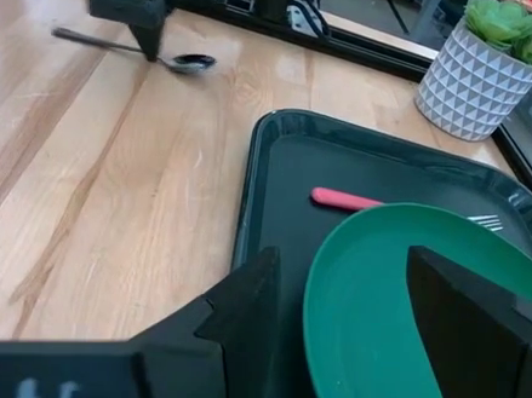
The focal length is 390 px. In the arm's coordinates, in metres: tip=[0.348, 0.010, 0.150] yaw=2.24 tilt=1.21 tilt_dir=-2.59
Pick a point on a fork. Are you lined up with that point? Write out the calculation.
Fork: pixel (336, 199)
Spot straight below the gripper: below the image
Offset right in the image: about 0.064 m
Offset up in the image: about 0.199 m
Image right, in the arm's axes = (cos(yaw), sin(yaw)) = (cos(2.24), sin(2.24)) = (-0.620, 0.784)
Image up, in the arm's axes = (-sin(yaw), cos(yaw)) = (-0.784, -0.620)
Move = offset right * image right + offset up * image up = 0.064 * (-0.620, 0.784) + 0.199 * (-0.784, -0.620) = (-0.196, -0.073) m
Goal = tip + move = (0.348, 0.010) + (-0.196, -0.073) = (0.152, -0.063) m
Length of the move = sqrt((-0.196)^2 + (-0.073)^2) = 0.209 m
Lined up (within 0.02 m)? 0.209 >= 0.02, so no
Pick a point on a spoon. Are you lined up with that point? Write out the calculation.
Spoon: pixel (186, 64)
Spot straight below the gripper: below the image
Offset right in the image: about -0.109 m
Offset up in the image: about 0.353 m
Image right, in the arm's axes = (cos(yaw), sin(yaw)) = (cos(2.24), sin(2.24)) = (-0.620, 0.784)
Image up, in the arm's axes = (-sin(yaw), cos(yaw)) = (-0.784, -0.620)
Move = offset right * image right + offset up * image up = -0.109 * (-0.620, 0.784) + 0.353 * (-0.784, -0.620) = (-0.209, -0.304) m
Goal = tip + move = (0.348, 0.010) + (-0.209, -0.304) = (0.139, -0.294) m
Length of the move = sqrt((-0.209)^2 + (-0.304)^2) = 0.369 m
Lined up (within 0.02 m)? 0.369 >= 0.02, so no
